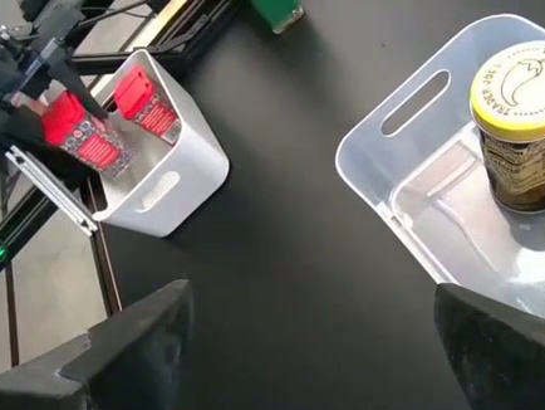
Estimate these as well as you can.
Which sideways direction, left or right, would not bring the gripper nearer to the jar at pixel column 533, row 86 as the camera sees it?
left
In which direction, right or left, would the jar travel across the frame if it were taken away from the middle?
right
